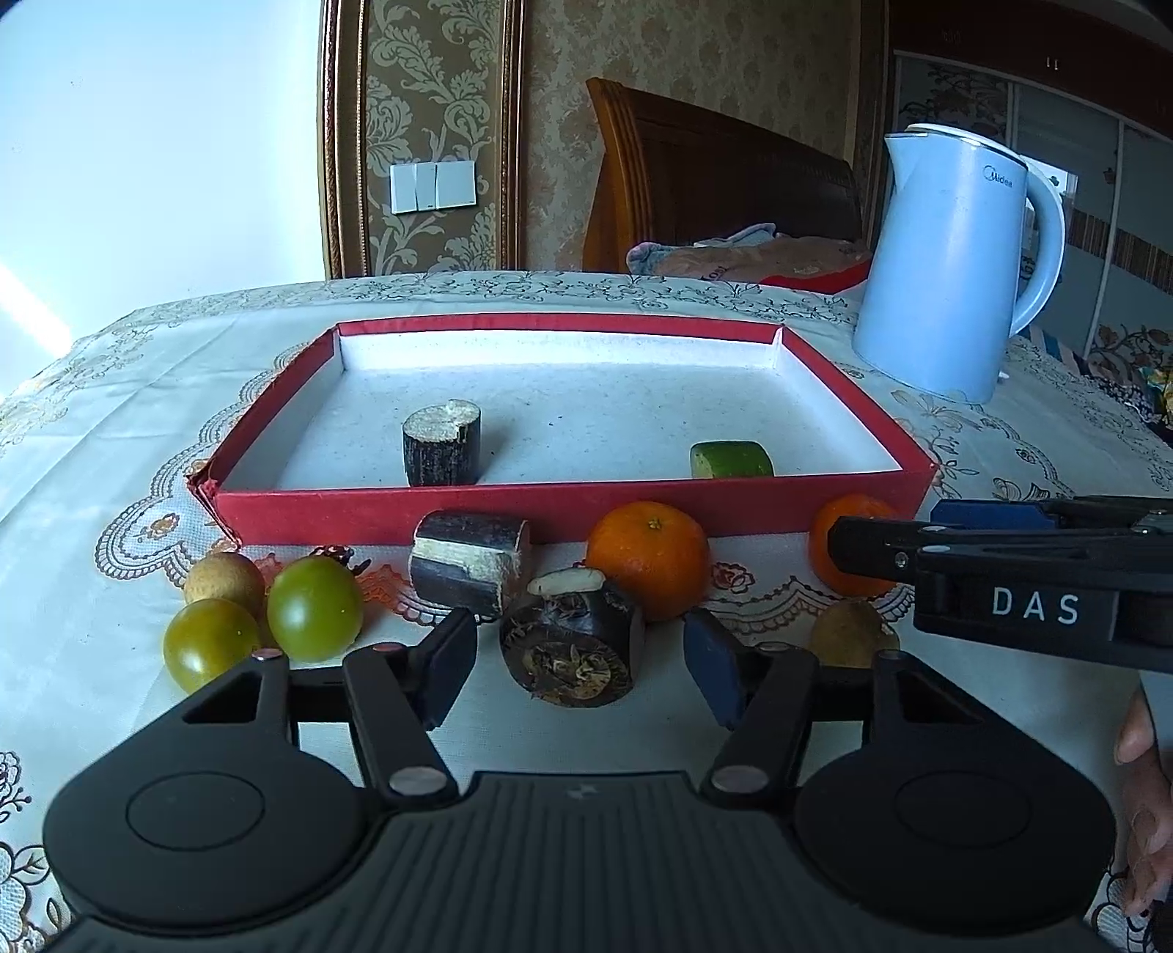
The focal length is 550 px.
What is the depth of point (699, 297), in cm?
54.9
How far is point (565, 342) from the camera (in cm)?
35.6
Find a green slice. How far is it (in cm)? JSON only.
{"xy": [718, 458], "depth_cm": 21.5}
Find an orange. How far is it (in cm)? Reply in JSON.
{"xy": [649, 547], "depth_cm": 17.4}
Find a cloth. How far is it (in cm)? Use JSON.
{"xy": [144, 405], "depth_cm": 31.0}
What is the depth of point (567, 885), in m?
0.044
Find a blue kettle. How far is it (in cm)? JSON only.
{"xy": [943, 306], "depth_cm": 36.0}
